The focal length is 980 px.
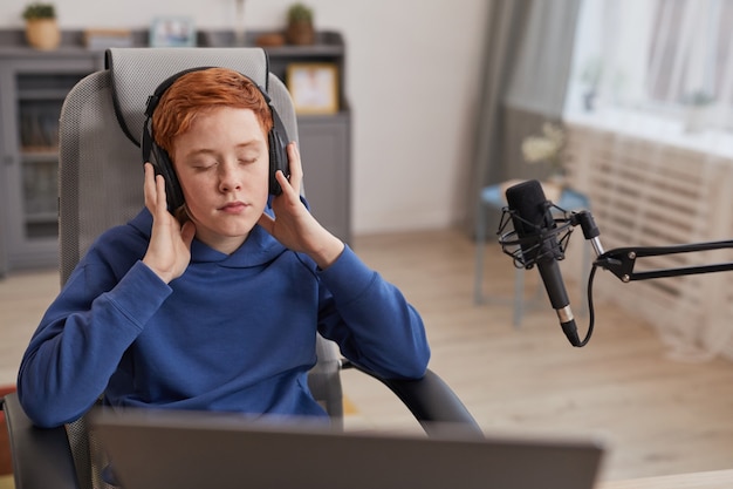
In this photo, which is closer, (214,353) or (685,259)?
(214,353)

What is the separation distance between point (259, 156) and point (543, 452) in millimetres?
759

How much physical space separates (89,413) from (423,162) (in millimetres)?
3483

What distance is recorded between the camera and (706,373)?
10.2 ft

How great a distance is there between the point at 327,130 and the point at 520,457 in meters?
3.61

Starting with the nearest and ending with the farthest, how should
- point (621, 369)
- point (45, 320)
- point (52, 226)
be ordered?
point (45, 320)
point (621, 369)
point (52, 226)

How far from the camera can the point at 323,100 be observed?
4352mm

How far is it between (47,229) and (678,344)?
258 cm

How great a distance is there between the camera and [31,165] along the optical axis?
405 centimetres

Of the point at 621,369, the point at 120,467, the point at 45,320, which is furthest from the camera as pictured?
the point at 621,369

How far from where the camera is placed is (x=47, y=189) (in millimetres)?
4098

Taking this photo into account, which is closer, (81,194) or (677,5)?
(81,194)

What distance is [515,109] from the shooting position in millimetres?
4430

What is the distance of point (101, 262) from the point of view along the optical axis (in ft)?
4.59

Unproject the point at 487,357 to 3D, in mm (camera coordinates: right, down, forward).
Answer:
(403, 374, 3242)

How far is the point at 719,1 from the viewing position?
323cm

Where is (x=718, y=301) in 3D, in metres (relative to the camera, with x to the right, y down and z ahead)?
(1.17, 0.19, 3.25)

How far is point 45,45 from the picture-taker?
3.98 m

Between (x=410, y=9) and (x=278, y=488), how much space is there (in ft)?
13.3

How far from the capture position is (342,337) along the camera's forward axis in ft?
4.97

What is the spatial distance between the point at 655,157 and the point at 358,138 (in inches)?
64.0

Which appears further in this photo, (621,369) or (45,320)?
(621,369)

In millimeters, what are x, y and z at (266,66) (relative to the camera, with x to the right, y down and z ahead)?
(-171, -303, 1662)
